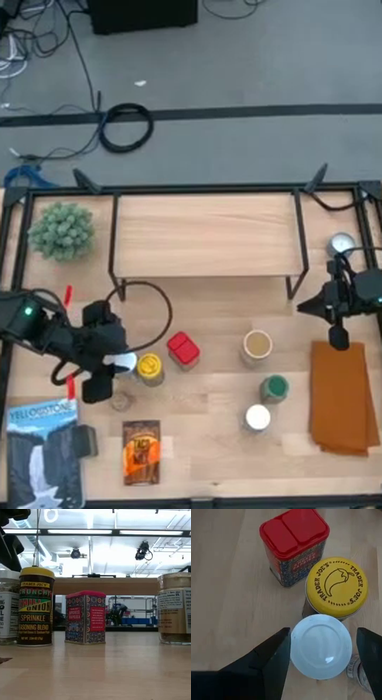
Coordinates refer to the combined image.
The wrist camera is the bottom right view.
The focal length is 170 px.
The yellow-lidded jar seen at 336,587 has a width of 1.9 inches.
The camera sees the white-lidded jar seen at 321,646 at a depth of 4.7 inches.
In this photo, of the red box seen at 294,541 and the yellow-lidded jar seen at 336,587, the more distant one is the red box.
